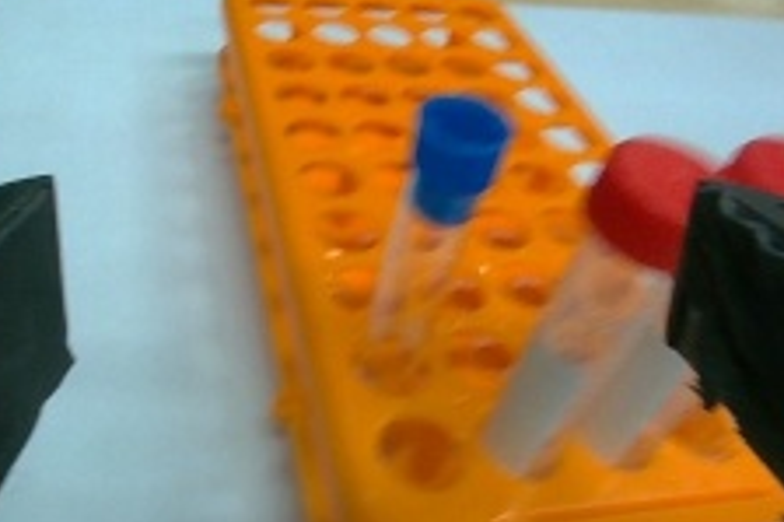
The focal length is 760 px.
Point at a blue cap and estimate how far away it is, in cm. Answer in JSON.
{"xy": [463, 131], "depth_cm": 13.1}
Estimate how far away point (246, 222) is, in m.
0.28
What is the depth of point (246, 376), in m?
0.23
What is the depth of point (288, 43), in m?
0.29
